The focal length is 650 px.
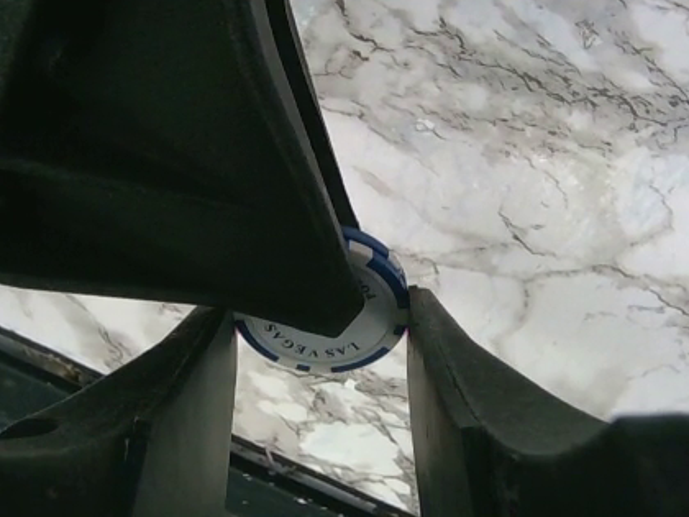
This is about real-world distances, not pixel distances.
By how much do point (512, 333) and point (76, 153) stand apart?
0.800ft

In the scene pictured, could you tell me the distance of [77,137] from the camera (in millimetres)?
103

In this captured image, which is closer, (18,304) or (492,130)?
(492,130)

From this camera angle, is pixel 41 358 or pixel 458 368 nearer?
pixel 458 368

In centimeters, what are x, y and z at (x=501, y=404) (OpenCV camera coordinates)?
(1.9, 1.8, 8.1)

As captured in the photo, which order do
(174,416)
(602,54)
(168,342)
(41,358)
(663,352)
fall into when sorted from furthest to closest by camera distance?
(41,358) > (663,352) > (602,54) > (168,342) > (174,416)

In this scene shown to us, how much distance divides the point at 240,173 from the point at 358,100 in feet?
0.500

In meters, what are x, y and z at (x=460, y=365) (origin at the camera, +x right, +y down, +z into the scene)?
(0.017, 0.016, 0.096)

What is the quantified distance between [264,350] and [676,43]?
0.603 ft

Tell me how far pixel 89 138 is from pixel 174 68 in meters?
0.020

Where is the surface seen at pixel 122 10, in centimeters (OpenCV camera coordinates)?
(-3.2, -3.6, 9.0)

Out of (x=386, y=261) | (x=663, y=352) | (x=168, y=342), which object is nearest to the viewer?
(x=168, y=342)

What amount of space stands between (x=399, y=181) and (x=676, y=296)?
0.132 metres

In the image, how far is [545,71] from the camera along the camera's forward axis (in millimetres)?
235

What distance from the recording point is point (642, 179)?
0.831 ft

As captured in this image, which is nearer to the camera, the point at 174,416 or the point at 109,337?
the point at 174,416

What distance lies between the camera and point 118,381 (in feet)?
0.305

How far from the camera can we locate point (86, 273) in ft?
0.374

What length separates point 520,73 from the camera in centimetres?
23.7

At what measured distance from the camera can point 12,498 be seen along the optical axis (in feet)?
0.160

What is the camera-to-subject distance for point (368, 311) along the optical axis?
141mm

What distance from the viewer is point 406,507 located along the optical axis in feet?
1.269
